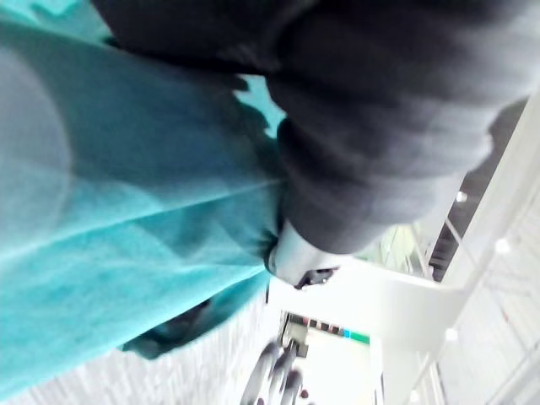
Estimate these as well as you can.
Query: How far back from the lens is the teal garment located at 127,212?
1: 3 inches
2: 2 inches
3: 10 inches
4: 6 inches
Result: 1: 3 inches
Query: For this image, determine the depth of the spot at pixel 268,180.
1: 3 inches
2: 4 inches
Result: 2: 4 inches
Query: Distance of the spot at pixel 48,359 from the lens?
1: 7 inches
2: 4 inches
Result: 2: 4 inches
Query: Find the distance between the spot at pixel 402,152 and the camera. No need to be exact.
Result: 3 inches
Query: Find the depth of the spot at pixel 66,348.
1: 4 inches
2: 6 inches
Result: 1: 4 inches
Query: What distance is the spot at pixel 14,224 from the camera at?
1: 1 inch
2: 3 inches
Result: 2: 3 inches
